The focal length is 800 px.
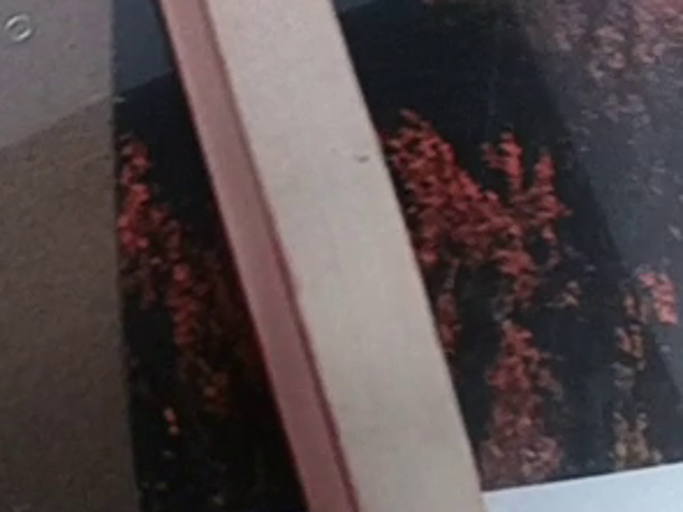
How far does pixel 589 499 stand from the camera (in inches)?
4.76

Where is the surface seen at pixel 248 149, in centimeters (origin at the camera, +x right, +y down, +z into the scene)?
(-1.2, -1.4, 10.1)

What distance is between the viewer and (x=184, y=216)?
0.389ft

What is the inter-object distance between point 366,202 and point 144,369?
41 mm

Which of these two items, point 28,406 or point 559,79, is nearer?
point 28,406

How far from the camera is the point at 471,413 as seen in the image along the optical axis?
0.119m

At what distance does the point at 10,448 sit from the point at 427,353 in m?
0.063

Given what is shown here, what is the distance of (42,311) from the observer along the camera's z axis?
0.113 m

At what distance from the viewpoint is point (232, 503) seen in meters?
0.113

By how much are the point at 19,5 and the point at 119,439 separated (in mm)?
72

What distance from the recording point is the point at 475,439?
0.119 metres

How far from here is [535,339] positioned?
0.123 metres

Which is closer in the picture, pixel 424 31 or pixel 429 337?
pixel 429 337

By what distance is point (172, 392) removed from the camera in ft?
0.375

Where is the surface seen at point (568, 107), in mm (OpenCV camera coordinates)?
(39, -26, 132)

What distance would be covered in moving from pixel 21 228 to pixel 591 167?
0.305 ft

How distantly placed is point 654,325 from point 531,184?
0.106ft

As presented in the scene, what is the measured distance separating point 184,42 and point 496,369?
0.068 metres

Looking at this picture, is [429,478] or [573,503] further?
[573,503]

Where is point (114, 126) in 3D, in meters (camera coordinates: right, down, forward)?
(-0.035, -0.021, 0.119)

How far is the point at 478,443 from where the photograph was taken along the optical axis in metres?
0.119
